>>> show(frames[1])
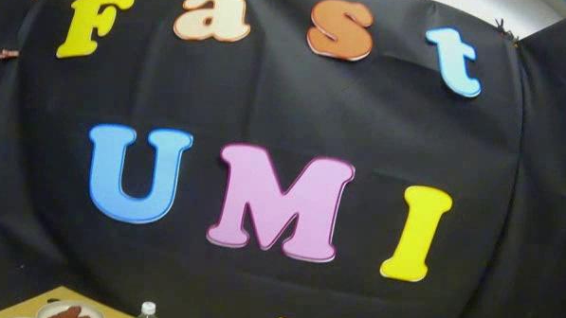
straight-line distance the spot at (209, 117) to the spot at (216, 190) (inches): 9
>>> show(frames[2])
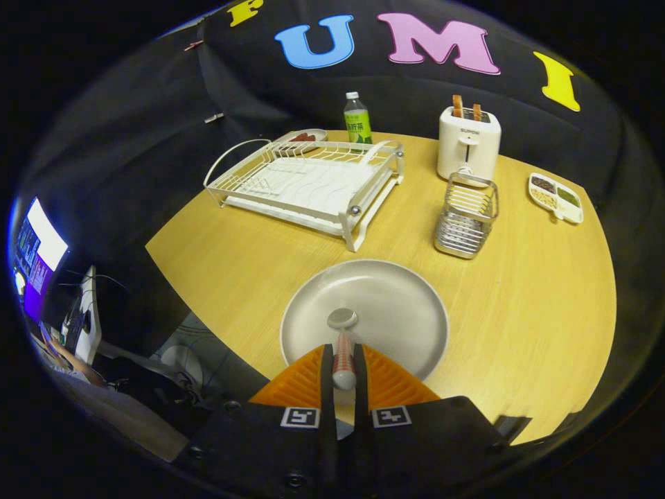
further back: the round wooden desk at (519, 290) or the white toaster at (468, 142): white toaster
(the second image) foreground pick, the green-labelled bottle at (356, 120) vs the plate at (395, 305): plate
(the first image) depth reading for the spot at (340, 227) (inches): 31
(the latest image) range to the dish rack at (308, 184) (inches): 19
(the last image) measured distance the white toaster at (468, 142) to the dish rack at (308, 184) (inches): 13
